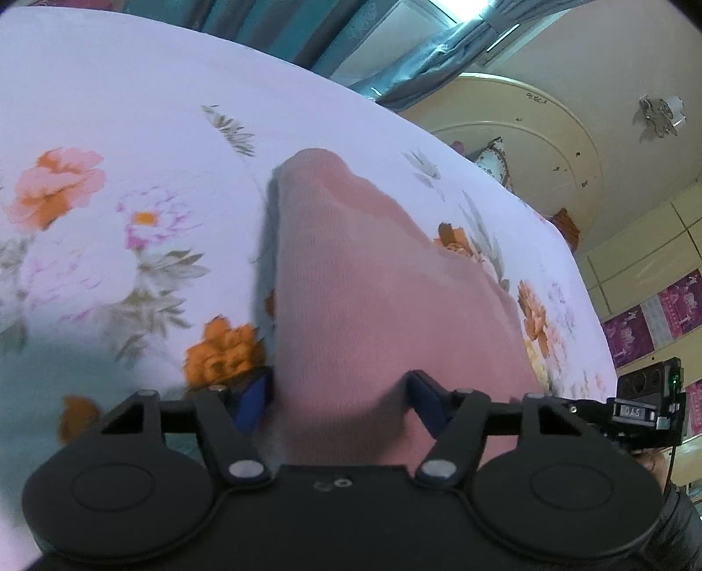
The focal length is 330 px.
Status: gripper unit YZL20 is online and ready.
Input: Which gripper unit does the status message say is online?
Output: The status message says gripper unit YZL20 is online.
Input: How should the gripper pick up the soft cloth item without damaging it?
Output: Pinch a fold of the fabric gently and lift it slowly so it doesn't snag or stretch.
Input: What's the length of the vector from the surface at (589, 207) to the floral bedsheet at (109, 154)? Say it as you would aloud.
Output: Two hundred thirty-three centimetres.
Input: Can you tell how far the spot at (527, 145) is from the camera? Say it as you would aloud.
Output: One hundred twenty-six centimetres.
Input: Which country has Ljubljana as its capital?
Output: Ljubljana is the capital of Slovenia.
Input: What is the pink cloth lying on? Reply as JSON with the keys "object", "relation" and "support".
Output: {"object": "pink cloth", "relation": "on", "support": "floral sheet"}
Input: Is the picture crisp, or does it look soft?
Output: The picture looks somewhat soft, with little fine detail in the fabric.
